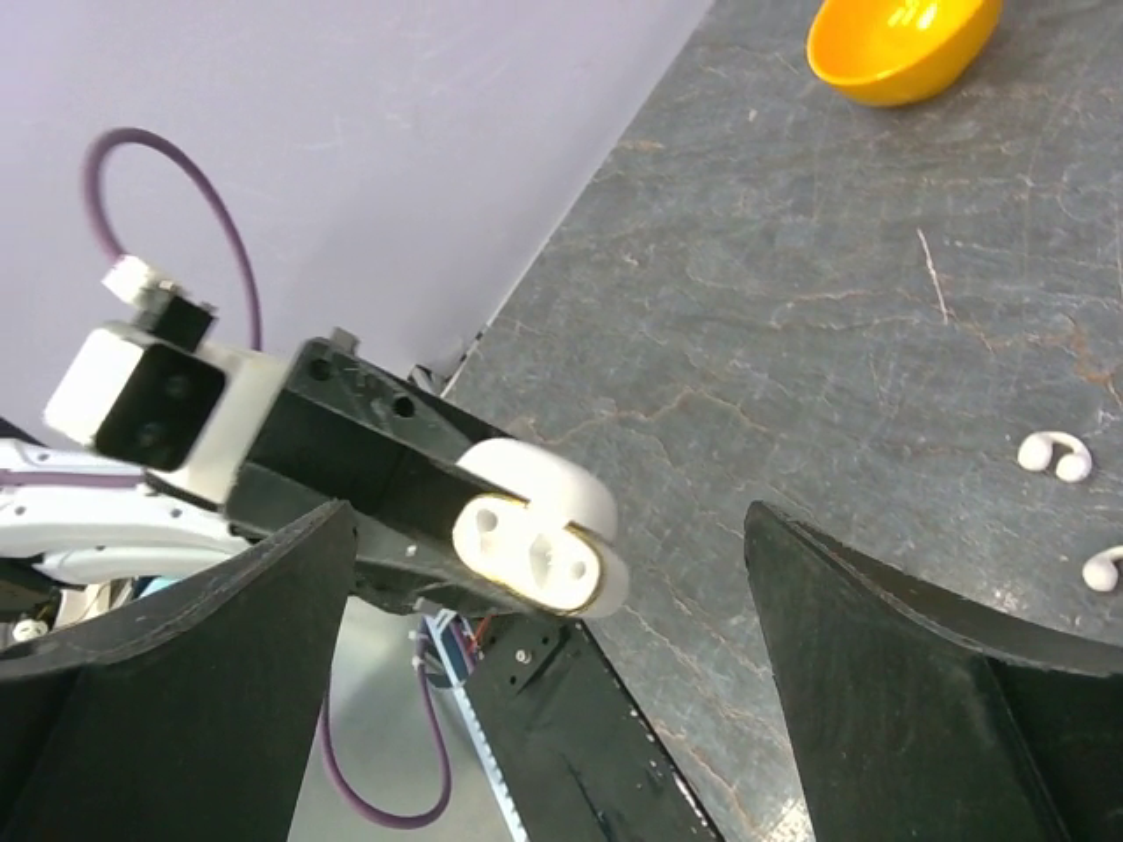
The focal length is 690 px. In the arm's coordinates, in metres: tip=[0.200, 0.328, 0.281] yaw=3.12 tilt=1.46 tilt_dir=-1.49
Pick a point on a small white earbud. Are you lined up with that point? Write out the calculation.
Small white earbud: pixel (1101, 574)
Going straight down, the gripper lands at: (944, 688)
Offset right in the image ≈ 0.075 m
Offset up in the image ≈ 0.035 m
Image right, in the arm's axes = (cos(yaw), sin(yaw)) = (cos(3.12), sin(3.12)) = (-1.000, 0.022)
Image up, in the arm's axes = (-sin(yaw), cos(yaw)) = (-0.022, -1.000)
Move = offset right × image right + offset up × image up = 0.075 × (-1.000, 0.022) + 0.035 × (-0.022, -1.000) = (-0.076, -0.033) m
Target = tip + move = (0.200, 0.328) + (-0.076, -0.033) = (0.124, 0.295) m
Distance to move = √((-0.076)² + (-0.033)²) = 0.083 m
Lined up (within 0.02 m)? 0.083 ≥ 0.02, so no
